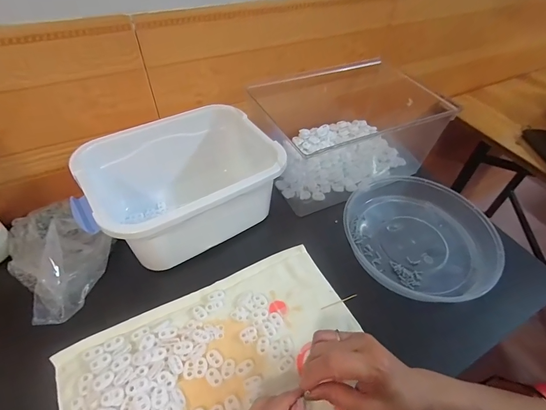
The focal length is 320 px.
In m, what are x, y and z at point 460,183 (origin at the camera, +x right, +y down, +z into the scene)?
(0.689, -0.077, 1.131)

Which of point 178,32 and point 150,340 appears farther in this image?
point 178,32

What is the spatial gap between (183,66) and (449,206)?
491mm

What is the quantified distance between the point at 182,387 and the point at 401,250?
0.360 m

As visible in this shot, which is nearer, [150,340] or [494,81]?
[150,340]

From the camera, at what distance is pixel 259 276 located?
444mm

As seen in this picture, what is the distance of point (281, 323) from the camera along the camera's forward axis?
39.2 centimetres

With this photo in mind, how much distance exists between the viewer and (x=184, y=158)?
548mm

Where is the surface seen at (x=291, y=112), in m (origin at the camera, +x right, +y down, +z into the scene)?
(0.037, -0.180, 0.626)

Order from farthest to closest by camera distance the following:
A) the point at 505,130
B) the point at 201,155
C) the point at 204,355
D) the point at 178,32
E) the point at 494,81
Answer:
the point at 494,81 > the point at 505,130 > the point at 201,155 > the point at 178,32 > the point at 204,355

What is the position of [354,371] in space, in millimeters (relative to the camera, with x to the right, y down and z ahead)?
(71, 146, 264)

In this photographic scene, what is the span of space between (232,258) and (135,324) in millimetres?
184

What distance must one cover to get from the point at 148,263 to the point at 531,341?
1.375 m

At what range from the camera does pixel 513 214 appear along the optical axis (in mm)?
1493

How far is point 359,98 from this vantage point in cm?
70.1

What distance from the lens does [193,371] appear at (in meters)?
0.353

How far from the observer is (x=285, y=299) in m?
0.422

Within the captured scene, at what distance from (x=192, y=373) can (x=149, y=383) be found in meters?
0.045

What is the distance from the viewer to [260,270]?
450 millimetres

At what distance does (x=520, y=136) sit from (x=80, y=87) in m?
0.930

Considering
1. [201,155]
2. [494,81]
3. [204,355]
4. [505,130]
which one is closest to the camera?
[204,355]

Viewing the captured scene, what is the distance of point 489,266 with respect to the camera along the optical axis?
445 millimetres

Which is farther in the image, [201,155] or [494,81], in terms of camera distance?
[494,81]
